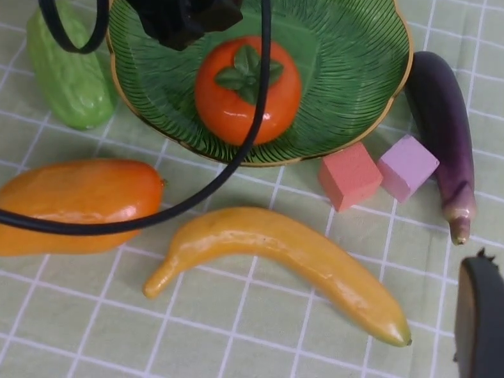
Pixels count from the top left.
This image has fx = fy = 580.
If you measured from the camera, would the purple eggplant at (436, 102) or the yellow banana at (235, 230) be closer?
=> The yellow banana is in front.
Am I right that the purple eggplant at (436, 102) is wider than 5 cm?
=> no
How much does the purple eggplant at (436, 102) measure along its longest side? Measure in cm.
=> I make the purple eggplant at (436, 102) about 15.0 cm.
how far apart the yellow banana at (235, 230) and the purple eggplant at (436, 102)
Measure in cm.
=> Close to 19.4 cm.
